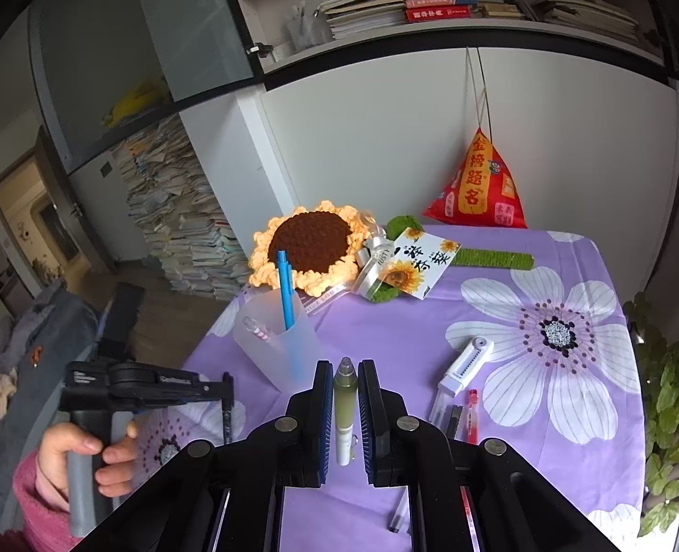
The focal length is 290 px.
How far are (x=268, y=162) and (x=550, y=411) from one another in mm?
759

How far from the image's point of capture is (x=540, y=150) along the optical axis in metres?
0.451

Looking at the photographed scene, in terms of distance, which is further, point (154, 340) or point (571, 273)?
point (154, 340)

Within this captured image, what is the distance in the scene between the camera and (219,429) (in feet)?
0.891

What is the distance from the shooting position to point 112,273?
2.469 m

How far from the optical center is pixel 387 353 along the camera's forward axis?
0.301 m

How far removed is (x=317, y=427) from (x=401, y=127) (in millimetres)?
621

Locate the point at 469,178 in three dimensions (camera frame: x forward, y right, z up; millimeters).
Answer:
(465, 237, 183)

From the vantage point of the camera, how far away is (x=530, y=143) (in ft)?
1.489

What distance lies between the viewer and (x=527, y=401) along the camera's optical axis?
207 millimetres

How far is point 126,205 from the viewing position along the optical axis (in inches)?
72.00

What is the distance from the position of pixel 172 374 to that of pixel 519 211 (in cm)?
52.8

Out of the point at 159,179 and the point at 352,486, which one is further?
the point at 159,179

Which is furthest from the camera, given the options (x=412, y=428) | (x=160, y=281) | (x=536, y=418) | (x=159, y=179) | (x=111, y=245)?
(x=111, y=245)

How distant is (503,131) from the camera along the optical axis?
0.466 m

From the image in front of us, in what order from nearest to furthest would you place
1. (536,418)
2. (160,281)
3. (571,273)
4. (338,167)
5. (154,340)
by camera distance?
(536,418)
(571,273)
(338,167)
(154,340)
(160,281)

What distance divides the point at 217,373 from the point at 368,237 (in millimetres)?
276

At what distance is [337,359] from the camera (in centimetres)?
31.4

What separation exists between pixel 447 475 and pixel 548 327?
11.50 inches

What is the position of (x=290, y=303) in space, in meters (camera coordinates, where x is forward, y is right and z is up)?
(0.277, -0.048, -0.027)

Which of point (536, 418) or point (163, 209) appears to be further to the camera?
point (163, 209)

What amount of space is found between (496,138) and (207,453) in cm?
65.2

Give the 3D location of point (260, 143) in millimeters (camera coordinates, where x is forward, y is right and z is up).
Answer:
(658, -201, 340)
